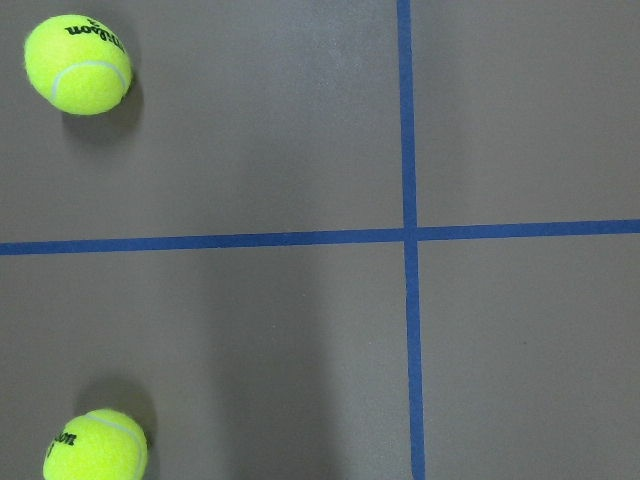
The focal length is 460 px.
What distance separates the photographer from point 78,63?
313mm

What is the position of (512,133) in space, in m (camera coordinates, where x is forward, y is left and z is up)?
(0.348, -0.145, 0.079)

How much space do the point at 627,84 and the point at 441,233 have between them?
17.6 centimetres

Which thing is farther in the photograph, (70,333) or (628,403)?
(70,333)

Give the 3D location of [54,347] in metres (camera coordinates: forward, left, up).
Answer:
(0.375, 0.217, -0.089)

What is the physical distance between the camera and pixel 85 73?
12.46 inches

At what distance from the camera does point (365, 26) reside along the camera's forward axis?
14.00 inches

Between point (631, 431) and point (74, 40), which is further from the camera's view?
point (631, 431)

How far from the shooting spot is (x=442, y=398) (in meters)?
0.353

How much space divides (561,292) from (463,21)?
0.715ft

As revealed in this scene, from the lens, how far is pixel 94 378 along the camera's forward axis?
373 mm

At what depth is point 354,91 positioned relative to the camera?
35.6cm

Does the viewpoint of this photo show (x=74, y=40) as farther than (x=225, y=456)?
No

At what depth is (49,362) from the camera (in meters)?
0.376

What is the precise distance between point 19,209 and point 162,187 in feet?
0.401

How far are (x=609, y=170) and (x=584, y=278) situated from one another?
83 mm

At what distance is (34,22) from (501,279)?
16.85 inches

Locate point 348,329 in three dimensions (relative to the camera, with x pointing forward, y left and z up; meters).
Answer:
(0.358, -0.022, -0.071)

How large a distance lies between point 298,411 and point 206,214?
6.73 inches

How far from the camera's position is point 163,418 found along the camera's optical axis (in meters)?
0.369

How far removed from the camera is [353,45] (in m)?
0.356
